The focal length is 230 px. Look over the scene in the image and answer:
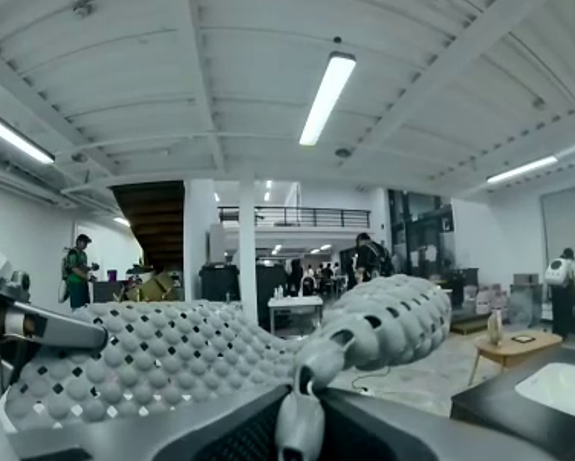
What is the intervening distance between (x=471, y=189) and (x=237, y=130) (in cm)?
445.0

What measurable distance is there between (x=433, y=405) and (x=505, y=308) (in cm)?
383.9

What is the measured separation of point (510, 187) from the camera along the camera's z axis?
142.48 inches

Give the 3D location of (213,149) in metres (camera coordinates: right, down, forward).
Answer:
(-0.931, -1.034, 2.865)

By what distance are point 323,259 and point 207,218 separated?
2.608 metres

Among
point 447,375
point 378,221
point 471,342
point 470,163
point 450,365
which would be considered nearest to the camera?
point 447,375

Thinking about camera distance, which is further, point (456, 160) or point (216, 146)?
point (456, 160)

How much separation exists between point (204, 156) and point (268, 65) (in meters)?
1.853

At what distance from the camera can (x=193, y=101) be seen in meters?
2.253

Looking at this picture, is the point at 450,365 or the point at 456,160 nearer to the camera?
the point at 450,365

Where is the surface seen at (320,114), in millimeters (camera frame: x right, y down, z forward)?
(284, -1072, 2044)

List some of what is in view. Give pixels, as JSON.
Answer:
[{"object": "sheet", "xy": [158, 348]}, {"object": "mat", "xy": [558, 389]}]

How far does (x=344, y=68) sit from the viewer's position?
151.1 centimetres

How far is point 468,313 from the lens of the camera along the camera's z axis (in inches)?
143.34

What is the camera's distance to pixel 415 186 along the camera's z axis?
3.927 m

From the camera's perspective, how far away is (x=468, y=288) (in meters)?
4.028

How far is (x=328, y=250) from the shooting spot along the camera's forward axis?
5.036 meters

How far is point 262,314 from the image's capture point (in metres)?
3.215
